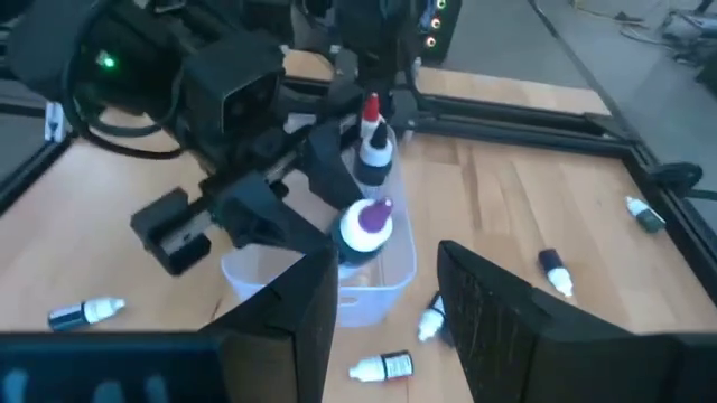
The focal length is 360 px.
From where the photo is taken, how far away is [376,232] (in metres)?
0.196

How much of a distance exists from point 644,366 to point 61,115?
1.821 ft

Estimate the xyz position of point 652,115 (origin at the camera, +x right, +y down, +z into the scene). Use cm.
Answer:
(192.6, -56.3, 233.2)

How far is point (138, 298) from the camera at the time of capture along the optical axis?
0.307 m

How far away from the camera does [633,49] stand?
302.0cm

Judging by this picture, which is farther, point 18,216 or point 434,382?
point 18,216

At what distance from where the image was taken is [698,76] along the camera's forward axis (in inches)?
108.76

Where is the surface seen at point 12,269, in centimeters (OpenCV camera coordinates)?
(-30.5, 6.0, 31.3)

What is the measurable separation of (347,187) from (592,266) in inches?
11.80

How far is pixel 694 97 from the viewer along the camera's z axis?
2540mm

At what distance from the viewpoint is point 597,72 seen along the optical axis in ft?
8.782

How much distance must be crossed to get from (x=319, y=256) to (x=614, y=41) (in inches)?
156.95

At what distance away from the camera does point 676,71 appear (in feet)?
9.258

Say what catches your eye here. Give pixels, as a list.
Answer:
- clear tray [370,284]

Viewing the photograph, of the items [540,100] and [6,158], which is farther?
[540,100]

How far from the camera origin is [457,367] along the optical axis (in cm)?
29.5

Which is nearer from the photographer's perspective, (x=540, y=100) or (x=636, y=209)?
(x=636, y=209)

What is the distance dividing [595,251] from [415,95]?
0.956 feet
